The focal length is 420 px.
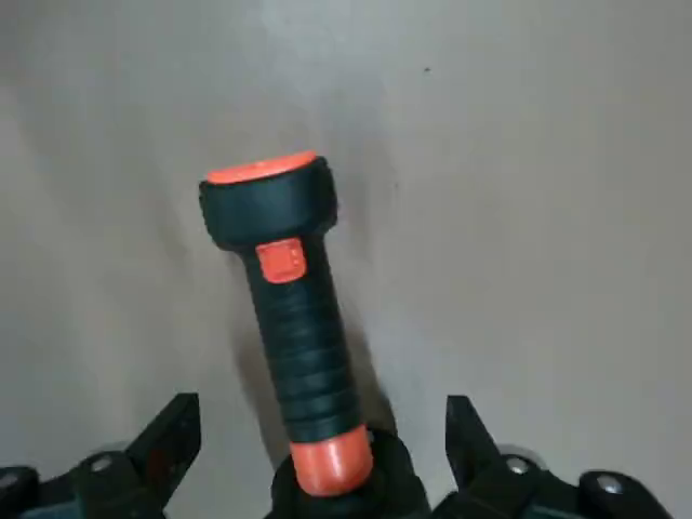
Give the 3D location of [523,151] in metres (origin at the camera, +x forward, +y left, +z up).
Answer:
(0.216, -0.091, 0.059)

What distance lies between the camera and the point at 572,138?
0.218 metres

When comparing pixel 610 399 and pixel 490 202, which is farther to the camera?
pixel 610 399

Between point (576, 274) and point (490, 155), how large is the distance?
0.086 m

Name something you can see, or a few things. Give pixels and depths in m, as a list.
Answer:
- scanner [292, 324]: 0.151 m

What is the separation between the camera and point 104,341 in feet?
0.693

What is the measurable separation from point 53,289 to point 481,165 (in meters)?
0.222

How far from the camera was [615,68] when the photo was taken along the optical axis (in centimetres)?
21.2

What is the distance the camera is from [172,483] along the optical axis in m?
0.120

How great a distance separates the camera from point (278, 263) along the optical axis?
14.3cm

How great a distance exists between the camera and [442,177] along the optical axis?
0.214 meters

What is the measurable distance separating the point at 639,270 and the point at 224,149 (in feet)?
0.780

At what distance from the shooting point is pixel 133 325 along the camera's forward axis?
0.211 m

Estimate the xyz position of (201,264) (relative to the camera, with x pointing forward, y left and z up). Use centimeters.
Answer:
(20.9, 7.3, 0.1)

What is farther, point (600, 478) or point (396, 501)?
point (396, 501)

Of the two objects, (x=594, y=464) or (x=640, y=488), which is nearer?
(x=640, y=488)

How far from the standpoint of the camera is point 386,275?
22.2 centimetres

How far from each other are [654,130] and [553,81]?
6.5 cm
